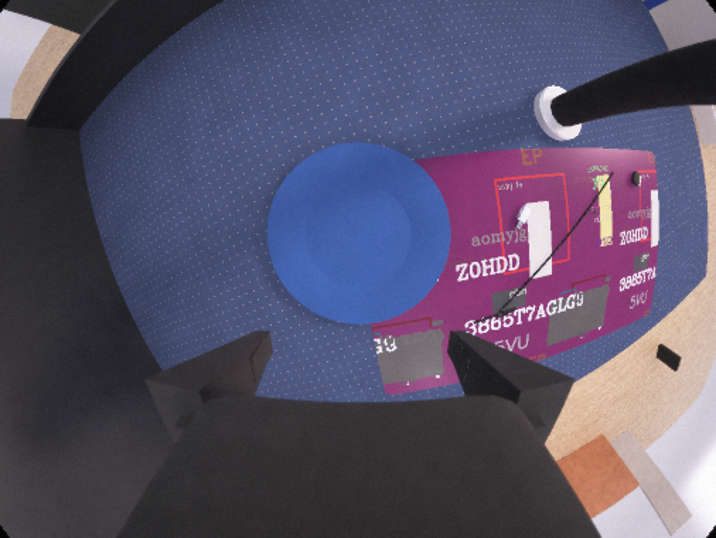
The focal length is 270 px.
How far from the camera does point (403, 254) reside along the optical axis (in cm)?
37.9

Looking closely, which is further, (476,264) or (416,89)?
(476,264)

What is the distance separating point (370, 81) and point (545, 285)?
1.373 feet

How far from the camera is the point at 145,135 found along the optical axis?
35.1cm

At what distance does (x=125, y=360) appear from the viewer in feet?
1.282

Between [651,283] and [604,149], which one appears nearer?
[604,149]

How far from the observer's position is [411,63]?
0.311 m

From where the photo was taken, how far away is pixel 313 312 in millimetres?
398

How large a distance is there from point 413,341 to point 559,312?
27.4 centimetres

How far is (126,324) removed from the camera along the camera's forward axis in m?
0.426

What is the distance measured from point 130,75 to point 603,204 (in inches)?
36.97

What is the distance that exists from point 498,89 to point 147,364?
82.9cm

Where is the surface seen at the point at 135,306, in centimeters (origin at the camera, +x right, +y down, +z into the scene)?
(-47.1, 7.9, 44.1)

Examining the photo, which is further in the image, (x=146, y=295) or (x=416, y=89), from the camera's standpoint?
(x=146, y=295)

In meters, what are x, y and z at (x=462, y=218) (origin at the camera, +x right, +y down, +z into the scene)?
(0.148, -0.071, 0.365)

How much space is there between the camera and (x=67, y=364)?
0.256 metres

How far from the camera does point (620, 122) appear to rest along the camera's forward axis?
0.292 metres
